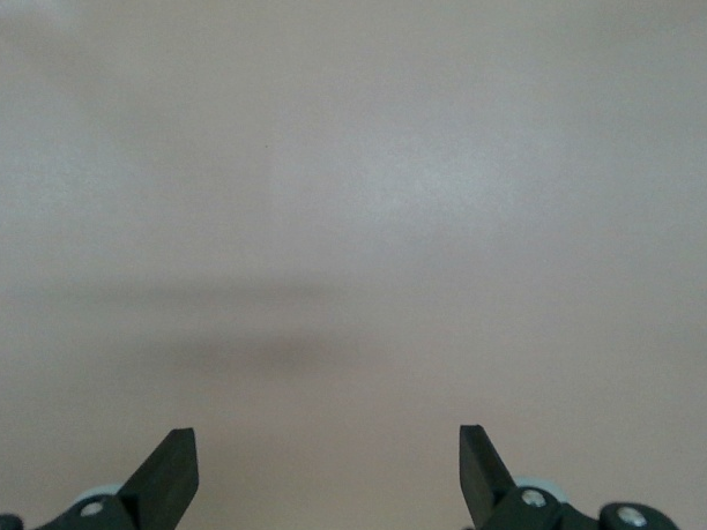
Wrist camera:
(1) Pixel (481, 462) further away than pixel (150, 329)?
Solution: nope
(2) What's the distance to pixel (262, 36) from the camera position?
Solution: 23.6 inches
(3) How far away from the viewer does pixel (637, 359) sit?
Solution: 25.1 inches
(4) Check whether the distance from the camera to pixel (537, 253) exceeds 40 inches.
Solution: nope
(5) Estimate the distance from the camera to pixel (691, 136).
Solution: 23.8 inches
(6) What's the depth of pixel (361, 346) in this frame?
Solution: 25.2 inches
(7) Tell me the distance between pixel (691, 136) and pixel (150, 329).
Solution: 31.6 inches
